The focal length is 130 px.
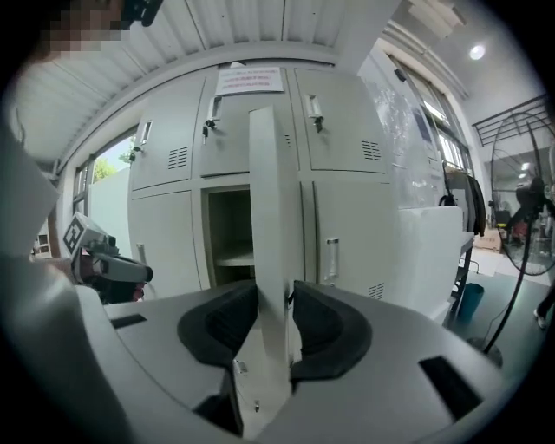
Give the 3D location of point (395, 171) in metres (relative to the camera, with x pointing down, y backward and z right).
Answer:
(-0.156, -0.329, 0.386)

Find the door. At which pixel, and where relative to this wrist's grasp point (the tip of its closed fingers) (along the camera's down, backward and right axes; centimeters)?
(269, 200), offset (-6.7, 0.6, 0.1)

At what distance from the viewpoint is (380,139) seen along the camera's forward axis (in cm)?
32.7

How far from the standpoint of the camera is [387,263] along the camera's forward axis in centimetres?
33.3

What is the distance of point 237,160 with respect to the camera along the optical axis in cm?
30.9

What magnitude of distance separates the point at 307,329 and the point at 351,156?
0.406 m

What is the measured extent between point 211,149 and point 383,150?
525 mm

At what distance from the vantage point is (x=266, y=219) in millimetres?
101

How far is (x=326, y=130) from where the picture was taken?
0.320 meters

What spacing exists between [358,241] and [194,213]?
17.74 inches

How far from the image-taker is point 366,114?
323 mm

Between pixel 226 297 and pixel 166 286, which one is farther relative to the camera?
pixel 166 286

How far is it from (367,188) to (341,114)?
0.813 feet

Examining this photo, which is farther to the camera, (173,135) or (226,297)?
(173,135)

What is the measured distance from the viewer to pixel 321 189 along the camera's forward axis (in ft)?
1.055

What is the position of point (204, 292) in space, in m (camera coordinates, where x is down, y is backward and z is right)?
(0.050, -0.074, -0.049)

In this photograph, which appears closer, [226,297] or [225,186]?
[226,297]

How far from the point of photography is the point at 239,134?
307 millimetres
